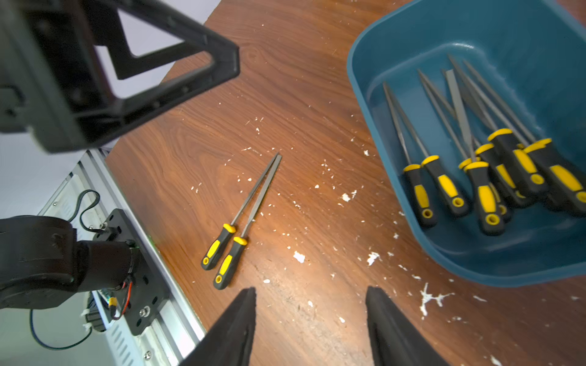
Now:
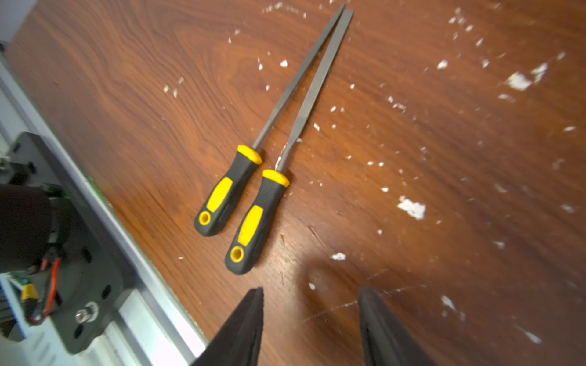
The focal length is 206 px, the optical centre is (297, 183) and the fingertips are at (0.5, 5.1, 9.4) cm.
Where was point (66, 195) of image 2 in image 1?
[137, 246]
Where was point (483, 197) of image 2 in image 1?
[328, 252]
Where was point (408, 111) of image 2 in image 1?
[301, 208]
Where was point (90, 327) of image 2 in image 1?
[144, 320]
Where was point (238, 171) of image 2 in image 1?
[223, 237]
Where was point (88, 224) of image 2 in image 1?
[147, 262]
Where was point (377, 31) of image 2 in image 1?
[291, 166]
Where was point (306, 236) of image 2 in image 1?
[253, 271]
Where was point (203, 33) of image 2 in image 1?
[213, 159]
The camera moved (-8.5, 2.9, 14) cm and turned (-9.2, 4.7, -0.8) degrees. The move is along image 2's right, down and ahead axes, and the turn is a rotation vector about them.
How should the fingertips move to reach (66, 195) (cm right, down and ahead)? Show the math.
Match in image 1: (137, 246)
Lens distortion: small
With the camera's turn undone = (137, 246) rotated by (9.2, -4.7, 0.8) degrees = (114, 212)
Disparity in x = 114 - 66 = 48 px
Pixels from centre = 114 - 297 = -183 px
Depth = (focal length · move right - pixels from centre · move ahead) / disparity = (206 · (-8.5) - (-183) · 14) / 48 = (-1751 - (-2562)) / 48 = 811 / 48 = 16.9 cm
Right of the camera ≈ -19.1 cm
Down from the camera ≈ 0.9 cm
Offset = (right, down, depth) - fingertips = (-19.1, 0.9, 16.9) - (0.5, 5.1, 9.4) = (-19.6, -4.2, 7.5) cm
If I closed now, would that point be between the fingertips? no
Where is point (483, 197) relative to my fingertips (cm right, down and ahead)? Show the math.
Match in image 1: (328, 252)
Lens distortion: small
With the camera's turn undone = (328, 252) rotated by (9.2, -4.7, 0.8) degrees = (309, 217)
Disparity in x = 309 - 483 = -174 px
Pixels from centre = 309 - 297 = 12 px
Depth = (focal length · move right - pixels from centre · move ahead) / disparity = (206 · (-8.5) - 12 · 14) / (-174) = (-1751 - 168) / (-174) = -1919 / (-174) = 11.0 cm
Right of the camera = (x - centre x) · depth / focal length = (483 - 297) · 11.0 / 206 = 9.9 cm
Down from the camera = (y - centre y) · depth / focal length = (197 - 183) · 11.0 / 206 = 0.7 cm
Offset = (right, down, depth) - fingertips = (9.9, 0.7, 11.0) - (0.5, 5.1, 9.4) = (9.4, -4.4, 1.6) cm
If I closed now, would that point be between the fingertips? no
